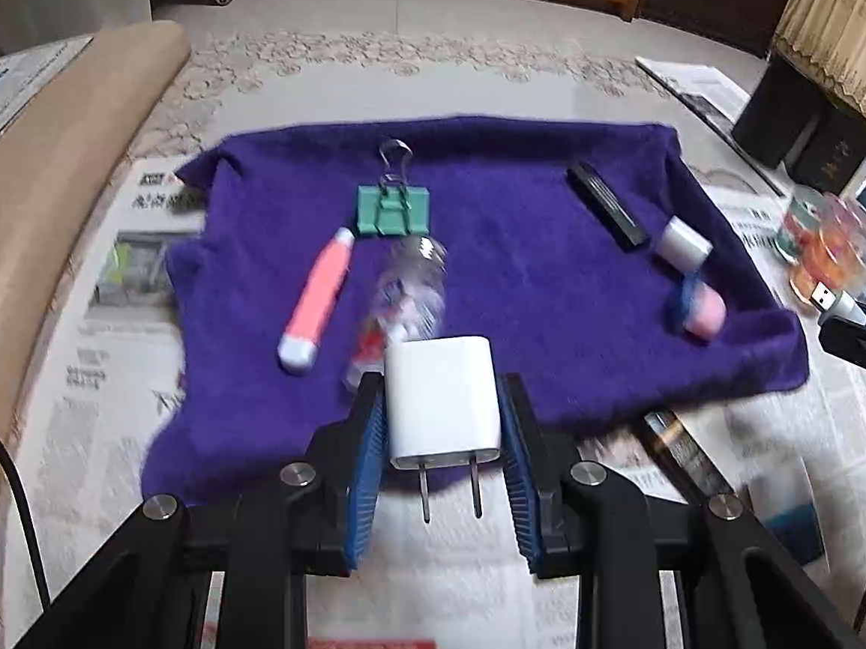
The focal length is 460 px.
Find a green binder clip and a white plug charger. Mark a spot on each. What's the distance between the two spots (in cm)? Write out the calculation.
Green binder clip: at (394, 208), depth ≈ 27.0 cm
White plug charger: at (442, 398), depth ≈ 10.2 cm
Gap across the image ≈ 7.1 cm
Depth gap = 27.0 − 10.2 = 16.8 cm
Total distance = √(gap across the image² + depth gap²) = √(7.1² + 16.8²) = 18.2 cm
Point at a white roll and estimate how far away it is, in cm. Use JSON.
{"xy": [682, 240], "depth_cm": 26.8}
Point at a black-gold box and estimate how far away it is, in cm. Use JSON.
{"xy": [684, 450], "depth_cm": 20.1}
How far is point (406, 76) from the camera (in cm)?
40.9
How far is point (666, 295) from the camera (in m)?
0.271
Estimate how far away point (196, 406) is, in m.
0.164
